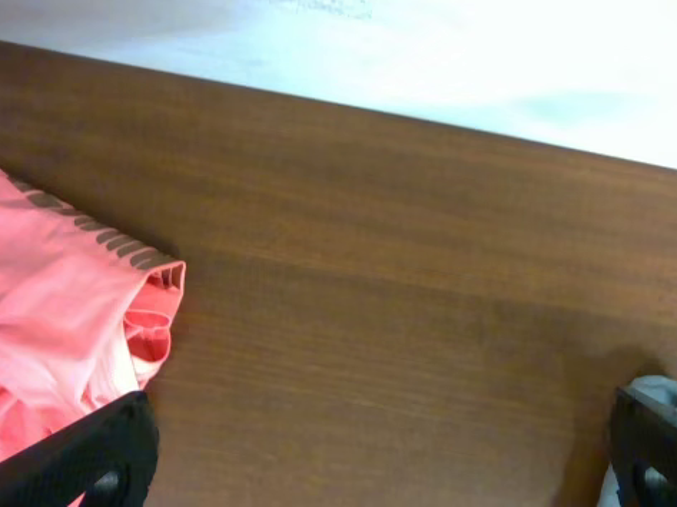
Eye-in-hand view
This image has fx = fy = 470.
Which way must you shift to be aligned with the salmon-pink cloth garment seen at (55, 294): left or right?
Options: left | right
left
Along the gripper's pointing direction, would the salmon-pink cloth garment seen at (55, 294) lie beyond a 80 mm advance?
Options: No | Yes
Yes
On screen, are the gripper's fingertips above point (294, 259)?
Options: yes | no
no
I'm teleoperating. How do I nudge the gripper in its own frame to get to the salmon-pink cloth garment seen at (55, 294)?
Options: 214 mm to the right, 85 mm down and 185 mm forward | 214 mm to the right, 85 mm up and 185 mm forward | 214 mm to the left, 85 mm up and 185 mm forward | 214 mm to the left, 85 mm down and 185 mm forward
214 mm to the left, 85 mm down and 185 mm forward
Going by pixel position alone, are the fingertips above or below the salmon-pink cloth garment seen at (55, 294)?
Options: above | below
below
